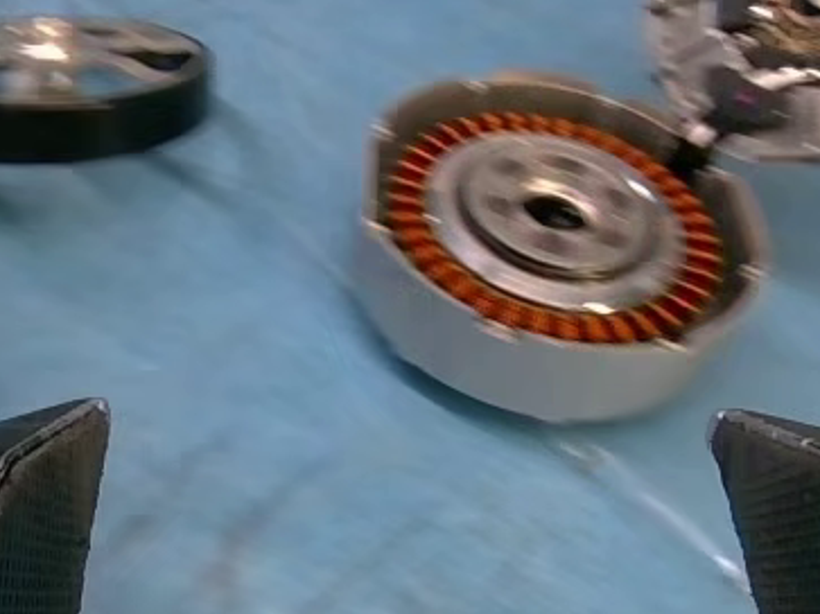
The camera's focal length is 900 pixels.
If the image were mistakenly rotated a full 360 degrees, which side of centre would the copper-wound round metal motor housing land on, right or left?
Right
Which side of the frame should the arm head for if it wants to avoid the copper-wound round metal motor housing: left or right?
Left
